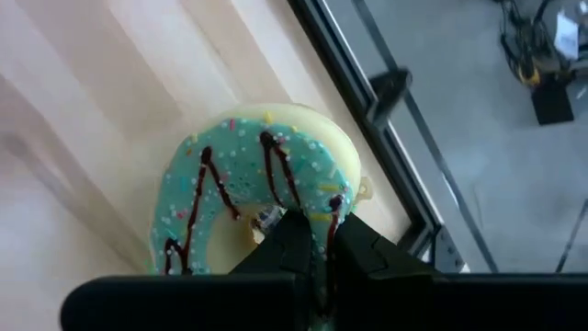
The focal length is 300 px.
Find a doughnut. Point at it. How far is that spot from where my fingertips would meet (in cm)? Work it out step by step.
Where the fingertips would meet: at (321, 214), depth ≈ 10.9 cm
Doughnut: at (272, 156), depth ≈ 8.4 cm
Ahead = object depth - fingertip depth = 8.4 - 10.9 = -2.5 cm
Right of the fingertips ≈ -1.6 cm
Down from the fingertips ≈ -2.0 cm
Straight-line distance = √(ahead² + right² + down²) = √((-2.5)² + (-1.6)² + (-2.0)²) = 3.6 cm
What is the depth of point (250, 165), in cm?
8.6
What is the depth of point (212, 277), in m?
0.036
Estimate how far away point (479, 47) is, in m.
2.002
